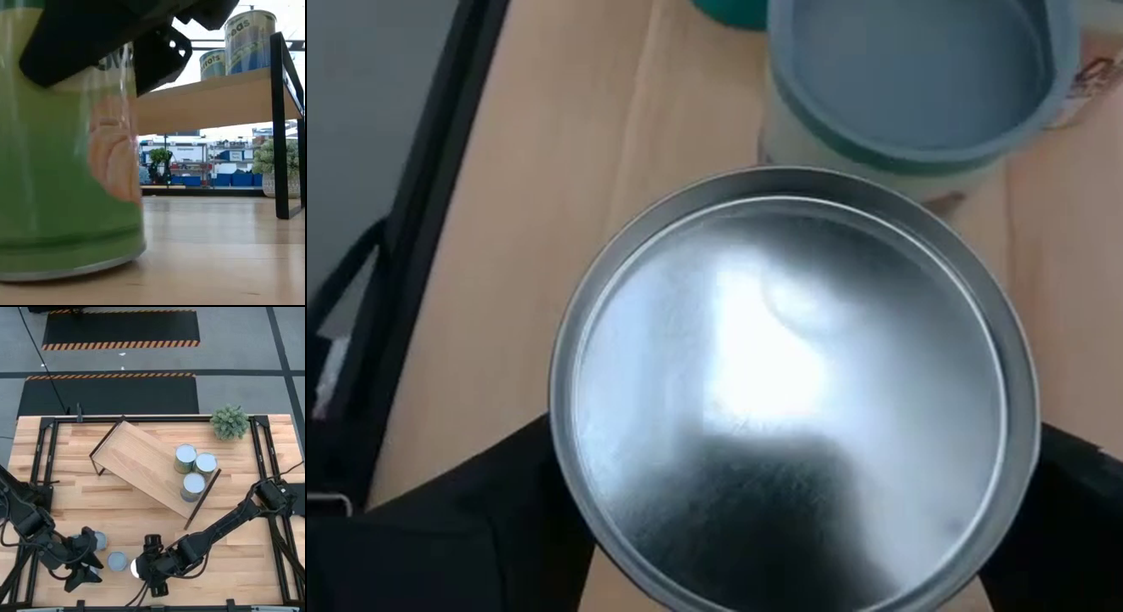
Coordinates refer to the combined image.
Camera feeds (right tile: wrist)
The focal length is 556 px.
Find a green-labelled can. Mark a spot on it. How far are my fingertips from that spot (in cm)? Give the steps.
Where the fingertips would meet: at (780, 405), depth ≈ 10.9 cm
Green-labelled can: at (791, 408), depth ≈ 7.7 cm
Ahead = object depth − fingertip depth = 7.7 − 10.9 = -3.2 cm
Right of the fingertips ≈ -0.2 cm
Down from the fingertips ≈ -0.5 cm
Distance = √(ahead² + right² + down²) = √((-3.2)² + (-0.2)² + (-0.5)²) = 3.2 cm
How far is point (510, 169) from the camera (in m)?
0.197
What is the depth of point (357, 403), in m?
0.164
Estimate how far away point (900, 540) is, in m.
0.071
